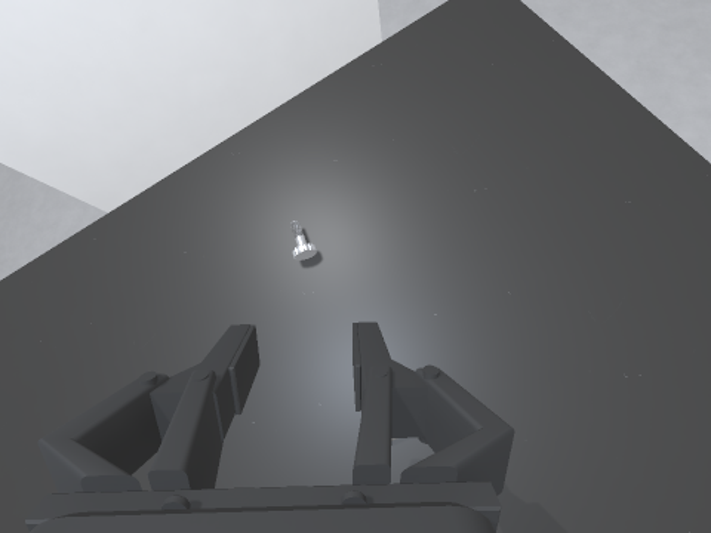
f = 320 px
<question>how far between the surface at <211, 236> and the bolt at <302, 249>
Tell me briefly.</question>
<answer>Estimated: 0.126 meters.</answer>
<question>how far between the surface at <256, 187> and the surface at <73, 148>
Tell me briefly.</question>
<answer>Estimated: 0.541 meters.</answer>
<question>how far between the surface at <658, 330> and the surface at <88, 9>
Tell me briefly.</question>
<answer>Estimated: 0.818 meters.</answer>
<question>how far between the surface at <544, 6> and the surface at <519, 197>
Tell me briefly.</question>
<answer>Estimated: 1.406 meters.</answer>
